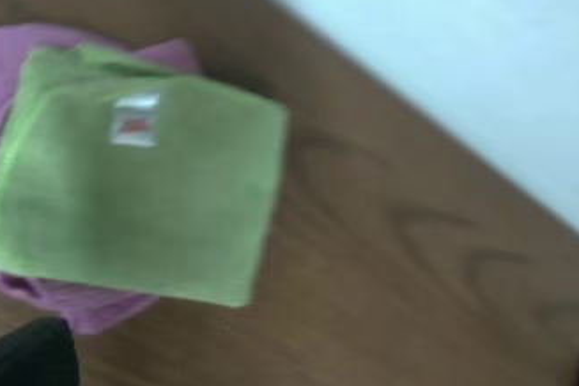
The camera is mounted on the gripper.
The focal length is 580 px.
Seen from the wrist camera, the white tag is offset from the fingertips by 4 inches left.
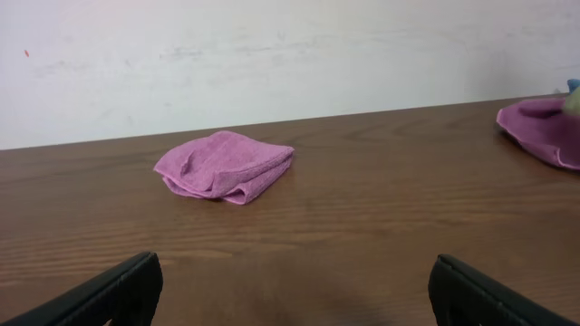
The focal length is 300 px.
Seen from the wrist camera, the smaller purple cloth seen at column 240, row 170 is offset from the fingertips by 3 inches left.
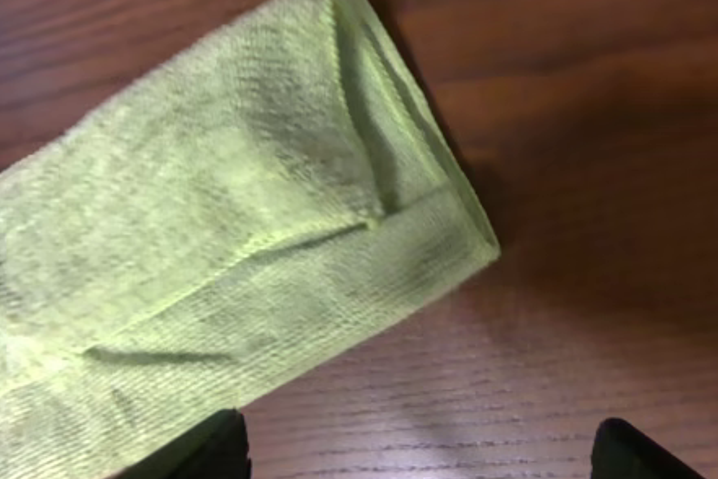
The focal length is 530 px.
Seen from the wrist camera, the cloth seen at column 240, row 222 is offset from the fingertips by 2 inches left.
